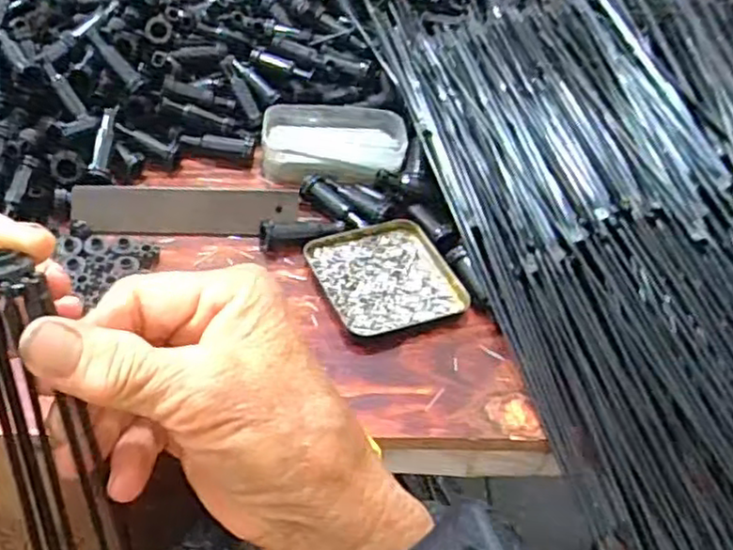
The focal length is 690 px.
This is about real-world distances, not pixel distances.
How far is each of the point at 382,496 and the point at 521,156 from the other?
1.227ft

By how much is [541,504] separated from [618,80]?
1.058 ft

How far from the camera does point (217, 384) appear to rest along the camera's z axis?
20.4 centimetres

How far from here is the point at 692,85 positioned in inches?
22.04

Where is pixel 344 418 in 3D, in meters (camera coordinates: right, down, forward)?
(-0.008, 0.046, 0.223)

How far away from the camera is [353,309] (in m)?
0.50

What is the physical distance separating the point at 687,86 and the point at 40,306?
0.51 metres

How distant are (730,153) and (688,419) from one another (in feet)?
0.64

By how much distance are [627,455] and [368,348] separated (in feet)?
0.55

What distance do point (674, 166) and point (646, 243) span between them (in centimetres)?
6.4

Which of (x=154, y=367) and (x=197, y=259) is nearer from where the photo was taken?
(x=154, y=367)

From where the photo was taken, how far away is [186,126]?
57.8 centimetres

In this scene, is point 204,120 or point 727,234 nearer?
point 727,234

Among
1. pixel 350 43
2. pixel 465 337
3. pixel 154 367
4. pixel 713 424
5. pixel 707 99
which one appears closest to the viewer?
pixel 154 367

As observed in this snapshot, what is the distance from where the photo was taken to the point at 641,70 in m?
0.57

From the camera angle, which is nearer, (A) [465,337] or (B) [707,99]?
(A) [465,337]

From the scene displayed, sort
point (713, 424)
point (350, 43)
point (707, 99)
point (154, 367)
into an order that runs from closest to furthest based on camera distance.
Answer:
point (154, 367)
point (713, 424)
point (707, 99)
point (350, 43)

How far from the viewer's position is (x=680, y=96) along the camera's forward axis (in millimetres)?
556

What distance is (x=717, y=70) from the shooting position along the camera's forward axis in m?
0.57

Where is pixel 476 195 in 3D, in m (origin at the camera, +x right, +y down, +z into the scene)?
(0.081, -0.061, 0.541)

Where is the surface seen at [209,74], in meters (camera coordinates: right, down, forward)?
(-0.145, -0.185, 0.618)

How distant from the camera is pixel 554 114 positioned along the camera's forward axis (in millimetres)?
559

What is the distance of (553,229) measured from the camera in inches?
20.20
